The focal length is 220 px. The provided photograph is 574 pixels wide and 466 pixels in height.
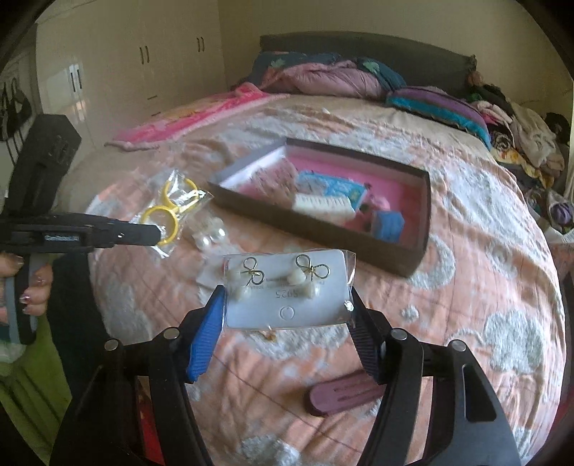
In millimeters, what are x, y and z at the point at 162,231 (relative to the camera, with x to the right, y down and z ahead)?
(-112, -3, 179)

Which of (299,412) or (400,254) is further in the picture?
(400,254)

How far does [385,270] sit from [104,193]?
0.588 m

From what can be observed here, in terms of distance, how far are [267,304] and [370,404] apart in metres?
0.136

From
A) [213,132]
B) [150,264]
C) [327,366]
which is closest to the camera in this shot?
[327,366]

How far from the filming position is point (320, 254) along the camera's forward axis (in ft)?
0.374

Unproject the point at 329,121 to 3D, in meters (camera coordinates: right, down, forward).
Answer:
(0.142, -0.370, 0.637)

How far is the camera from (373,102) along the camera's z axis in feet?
3.384

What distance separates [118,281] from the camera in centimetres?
24.2

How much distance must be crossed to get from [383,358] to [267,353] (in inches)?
5.44

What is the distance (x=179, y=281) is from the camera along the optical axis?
0.760 feet

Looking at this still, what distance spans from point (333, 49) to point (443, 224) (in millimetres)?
2123

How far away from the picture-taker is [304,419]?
131mm

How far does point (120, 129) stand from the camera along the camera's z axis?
1.574m

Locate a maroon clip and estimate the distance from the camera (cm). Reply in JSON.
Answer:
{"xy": [341, 394], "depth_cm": 13.4}

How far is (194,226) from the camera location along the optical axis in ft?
0.884

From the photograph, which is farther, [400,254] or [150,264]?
[150,264]

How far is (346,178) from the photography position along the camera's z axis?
1.202 feet

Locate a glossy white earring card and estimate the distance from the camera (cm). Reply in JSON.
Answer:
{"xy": [287, 290], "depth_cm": 10.4}
